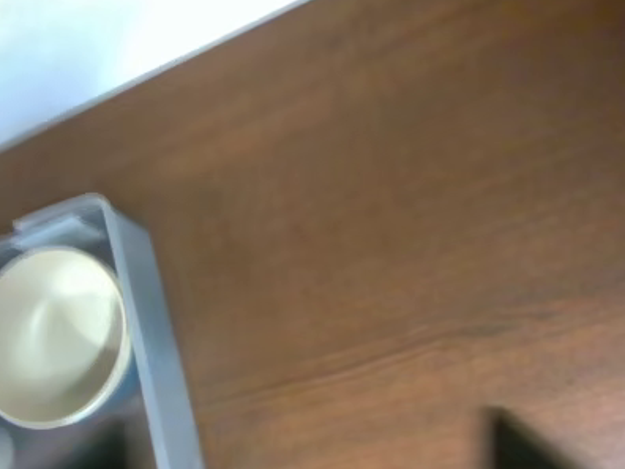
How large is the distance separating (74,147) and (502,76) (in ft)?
1.660

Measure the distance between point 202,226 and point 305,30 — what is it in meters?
0.253

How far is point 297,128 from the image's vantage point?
56.7cm

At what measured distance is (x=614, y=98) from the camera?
0.493m

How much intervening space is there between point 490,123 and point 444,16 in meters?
0.134

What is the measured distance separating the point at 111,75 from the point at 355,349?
0.437 meters

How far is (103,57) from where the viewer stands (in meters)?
0.592

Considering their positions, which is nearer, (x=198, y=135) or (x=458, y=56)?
(x=458, y=56)

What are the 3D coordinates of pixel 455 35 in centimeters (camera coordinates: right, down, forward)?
(14.9, -20.8, 54.7)

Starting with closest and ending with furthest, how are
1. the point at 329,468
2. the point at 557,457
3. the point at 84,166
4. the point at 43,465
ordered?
the point at 557,457 → the point at 329,468 → the point at 43,465 → the point at 84,166

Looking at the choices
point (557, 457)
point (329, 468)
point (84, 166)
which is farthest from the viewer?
point (84, 166)

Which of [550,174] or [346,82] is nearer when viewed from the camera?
[550,174]

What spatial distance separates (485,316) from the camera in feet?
1.556

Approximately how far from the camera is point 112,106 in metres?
0.638

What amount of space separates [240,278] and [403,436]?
0.225 metres

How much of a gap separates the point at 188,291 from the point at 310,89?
0.260 meters

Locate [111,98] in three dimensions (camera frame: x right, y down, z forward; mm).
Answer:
(-254, -171, 642)

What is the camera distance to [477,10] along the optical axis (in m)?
0.548

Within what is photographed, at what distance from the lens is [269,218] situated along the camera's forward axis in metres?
0.550

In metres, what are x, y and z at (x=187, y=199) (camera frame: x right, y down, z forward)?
(-0.143, -0.039, 0.581)

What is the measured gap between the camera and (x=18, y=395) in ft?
1.590

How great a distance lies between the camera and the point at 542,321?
0.462 metres

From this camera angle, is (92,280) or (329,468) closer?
(329,468)
